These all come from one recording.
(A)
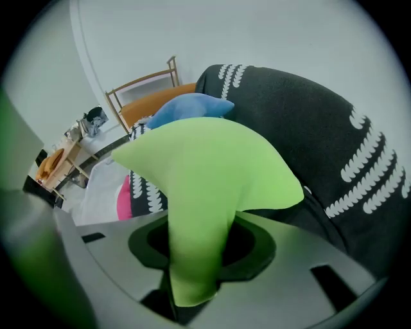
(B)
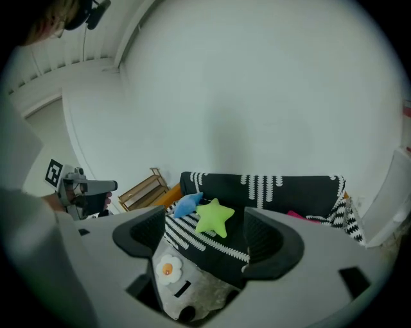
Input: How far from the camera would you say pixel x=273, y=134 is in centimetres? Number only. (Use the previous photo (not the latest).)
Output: 30.1
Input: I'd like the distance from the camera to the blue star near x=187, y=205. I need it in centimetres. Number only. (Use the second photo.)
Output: 82.7
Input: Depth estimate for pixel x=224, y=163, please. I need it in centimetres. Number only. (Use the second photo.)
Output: 81.4
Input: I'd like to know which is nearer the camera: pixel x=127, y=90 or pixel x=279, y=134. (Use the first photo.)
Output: pixel x=279, y=134
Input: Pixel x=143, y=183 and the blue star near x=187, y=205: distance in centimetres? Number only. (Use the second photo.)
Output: 95.6
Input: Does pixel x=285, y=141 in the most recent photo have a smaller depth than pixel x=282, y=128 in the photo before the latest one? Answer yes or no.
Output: no
